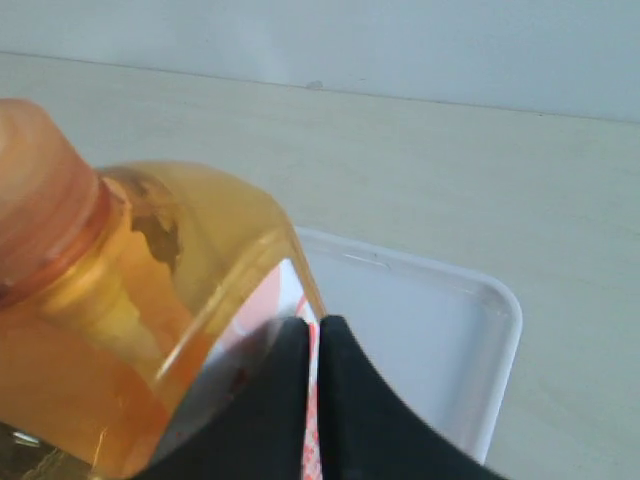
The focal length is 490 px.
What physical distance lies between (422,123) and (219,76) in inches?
10.43

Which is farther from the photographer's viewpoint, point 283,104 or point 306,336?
point 283,104

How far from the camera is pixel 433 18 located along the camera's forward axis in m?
0.396

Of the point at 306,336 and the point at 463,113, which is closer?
the point at 306,336

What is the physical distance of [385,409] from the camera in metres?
0.077

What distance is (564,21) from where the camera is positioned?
35.1 cm

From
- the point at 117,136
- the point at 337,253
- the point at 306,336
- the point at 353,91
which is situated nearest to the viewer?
the point at 306,336

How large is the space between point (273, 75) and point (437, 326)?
34.3 centimetres

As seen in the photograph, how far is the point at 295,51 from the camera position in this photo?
49.4cm

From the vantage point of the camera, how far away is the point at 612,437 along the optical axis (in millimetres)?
244

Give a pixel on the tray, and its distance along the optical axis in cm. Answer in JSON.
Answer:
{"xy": [440, 330], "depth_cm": 30.3}

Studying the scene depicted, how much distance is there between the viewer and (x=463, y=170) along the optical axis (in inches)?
15.39

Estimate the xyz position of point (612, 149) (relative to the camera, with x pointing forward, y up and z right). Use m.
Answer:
(0.370, 0.051, 0.219)

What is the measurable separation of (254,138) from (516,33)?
0.814ft

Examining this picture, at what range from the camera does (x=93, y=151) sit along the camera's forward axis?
0.539 metres

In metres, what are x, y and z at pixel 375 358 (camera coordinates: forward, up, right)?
(0.300, -0.085, 0.035)

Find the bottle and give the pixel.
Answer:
(151, 290)

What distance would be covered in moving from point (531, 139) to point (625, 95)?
0.232 feet

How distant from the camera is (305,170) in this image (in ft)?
1.431
